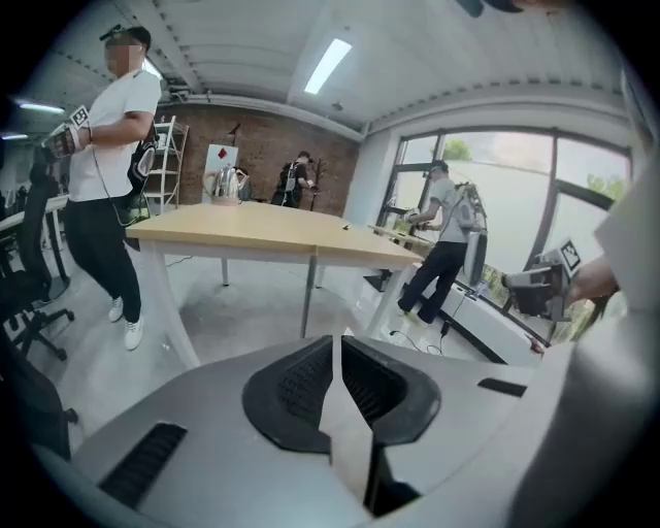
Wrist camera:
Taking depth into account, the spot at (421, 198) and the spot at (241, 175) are 277cm apart.
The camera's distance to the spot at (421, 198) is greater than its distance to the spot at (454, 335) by 86cm.
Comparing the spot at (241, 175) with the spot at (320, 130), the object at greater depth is the spot at (320, 130).
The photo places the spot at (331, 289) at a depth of 163cm.
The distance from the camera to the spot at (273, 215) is 68cm.
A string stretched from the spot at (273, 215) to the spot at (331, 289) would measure 110cm.
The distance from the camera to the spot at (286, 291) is 139cm.
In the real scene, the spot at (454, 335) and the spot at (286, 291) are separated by 174cm, point to point.
